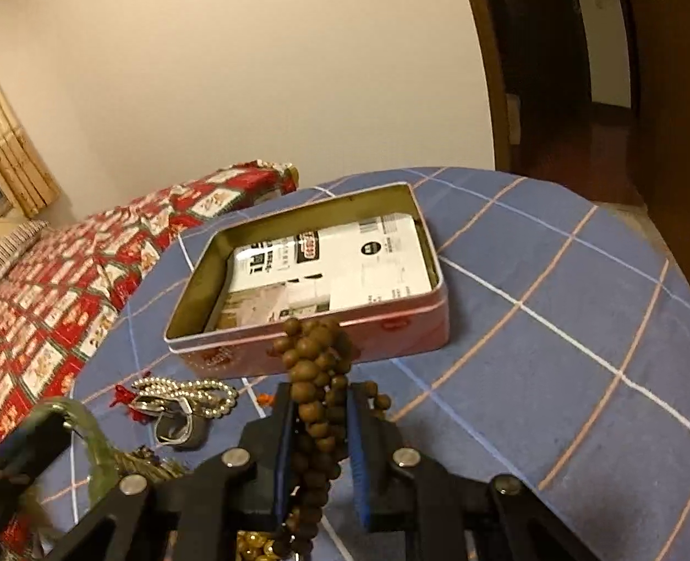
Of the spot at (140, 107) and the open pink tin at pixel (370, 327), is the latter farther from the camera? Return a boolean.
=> false
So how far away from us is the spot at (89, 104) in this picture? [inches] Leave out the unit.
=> 57.1
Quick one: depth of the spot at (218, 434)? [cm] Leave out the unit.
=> 19.9
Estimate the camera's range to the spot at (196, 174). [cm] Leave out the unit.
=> 170.5
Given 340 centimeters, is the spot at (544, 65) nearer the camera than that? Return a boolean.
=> true
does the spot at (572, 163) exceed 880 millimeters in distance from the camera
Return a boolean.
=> true
